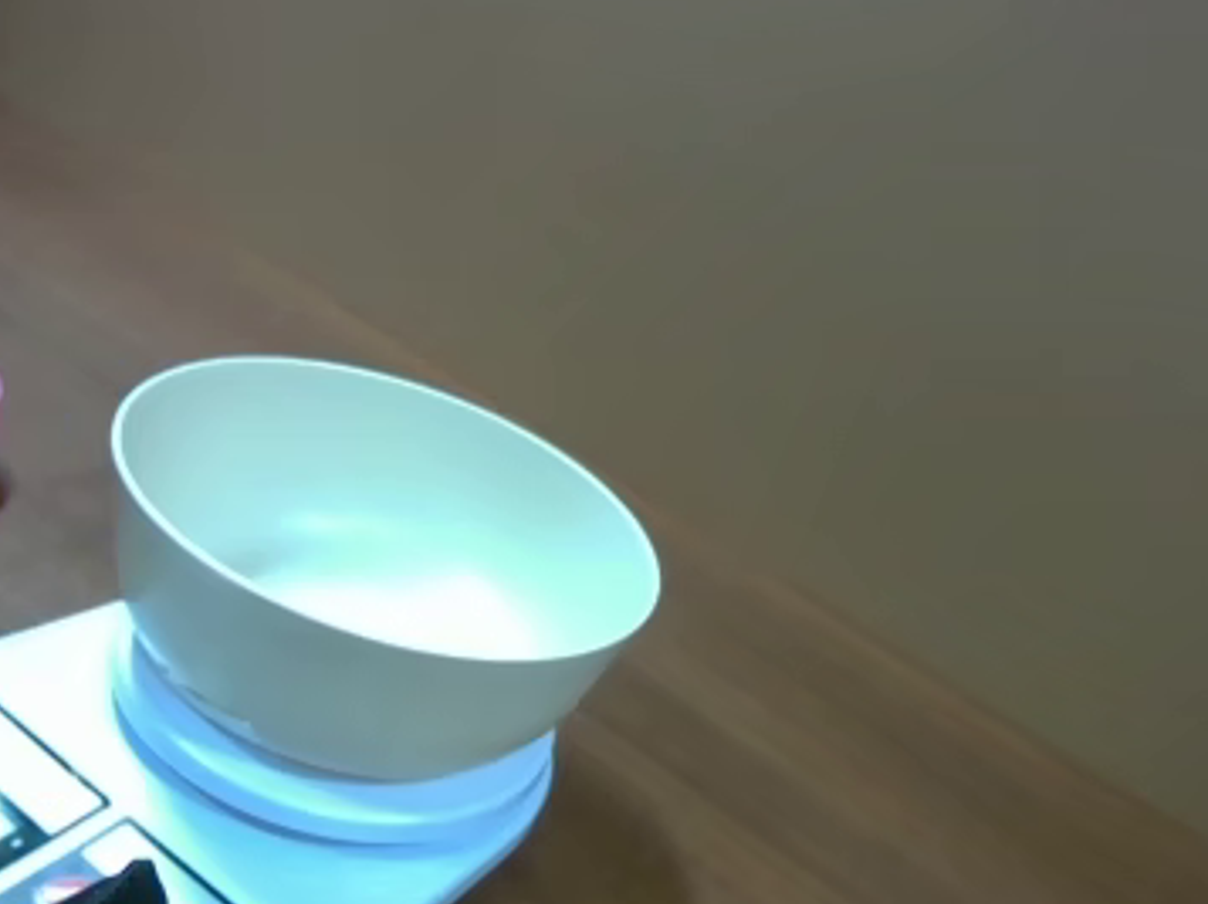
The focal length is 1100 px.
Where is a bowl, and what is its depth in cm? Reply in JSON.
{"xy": [394, 573], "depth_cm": 39.9}
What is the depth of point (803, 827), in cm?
45.5
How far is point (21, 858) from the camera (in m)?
0.27
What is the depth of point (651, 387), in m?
0.67
